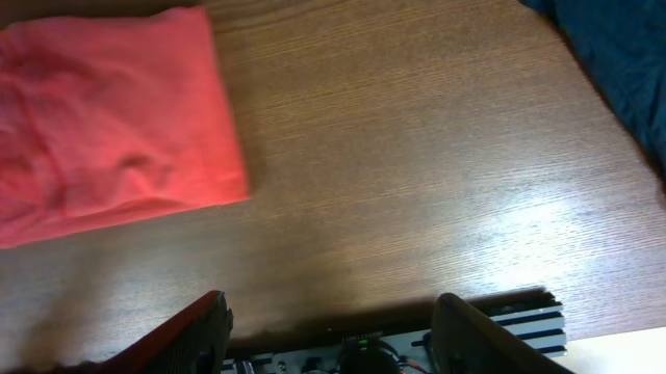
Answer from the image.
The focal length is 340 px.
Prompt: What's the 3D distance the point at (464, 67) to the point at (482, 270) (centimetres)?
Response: Looks like 20.3 cm.

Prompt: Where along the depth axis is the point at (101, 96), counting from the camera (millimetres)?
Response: About 296 mm from the camera.

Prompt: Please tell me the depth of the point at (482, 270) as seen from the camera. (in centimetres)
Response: Looks like 34.7 cm.

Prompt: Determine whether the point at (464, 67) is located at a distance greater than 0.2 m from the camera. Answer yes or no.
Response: Yes

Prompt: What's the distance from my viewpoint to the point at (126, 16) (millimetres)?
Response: About 314 mm from the camera.

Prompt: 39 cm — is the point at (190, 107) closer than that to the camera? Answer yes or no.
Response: Yes

